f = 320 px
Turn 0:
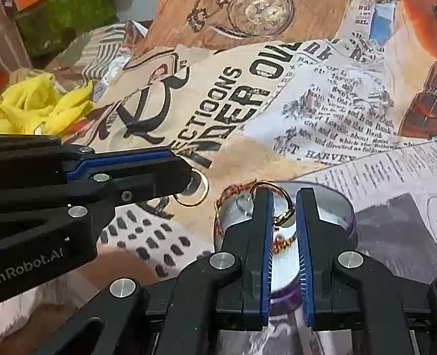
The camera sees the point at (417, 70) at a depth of 15.3 inches.
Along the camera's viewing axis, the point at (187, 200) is 11.2 inches out.
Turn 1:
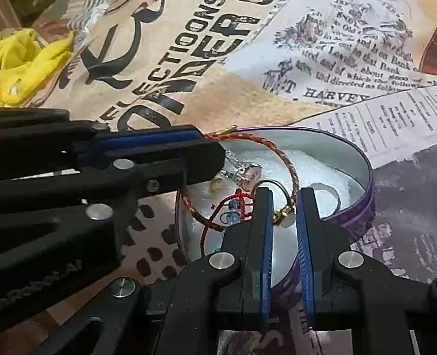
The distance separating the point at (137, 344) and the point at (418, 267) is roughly 5.2 inches.
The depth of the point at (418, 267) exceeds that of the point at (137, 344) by 2.7 inches.
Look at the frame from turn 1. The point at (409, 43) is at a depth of 8.5 inches.
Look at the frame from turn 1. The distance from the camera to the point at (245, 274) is 3.2 inches.
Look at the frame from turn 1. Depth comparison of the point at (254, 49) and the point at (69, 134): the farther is the point at (254, 49).
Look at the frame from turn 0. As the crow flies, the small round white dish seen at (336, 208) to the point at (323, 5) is 22.7 inches.
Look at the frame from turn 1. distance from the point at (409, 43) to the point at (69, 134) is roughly 10.2 inches
